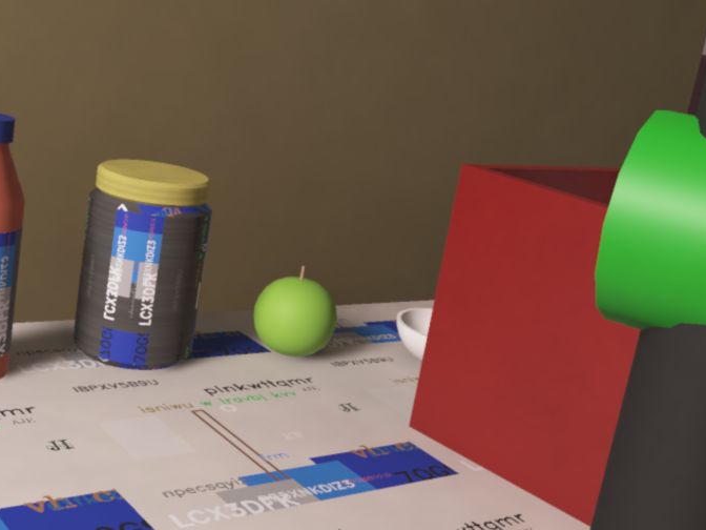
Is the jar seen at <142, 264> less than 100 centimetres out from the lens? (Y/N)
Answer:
Y
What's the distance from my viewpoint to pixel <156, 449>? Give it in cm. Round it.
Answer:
roughly 59 centimetres
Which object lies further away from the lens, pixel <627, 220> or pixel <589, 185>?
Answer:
pixel <589, 185>
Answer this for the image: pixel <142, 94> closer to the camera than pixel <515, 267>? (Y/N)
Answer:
N
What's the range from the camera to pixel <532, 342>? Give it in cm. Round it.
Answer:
roughly 61 centimetres
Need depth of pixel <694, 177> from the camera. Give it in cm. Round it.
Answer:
roughly 34 centimetres
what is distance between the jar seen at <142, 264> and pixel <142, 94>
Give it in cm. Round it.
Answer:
roughly 32 centimetres
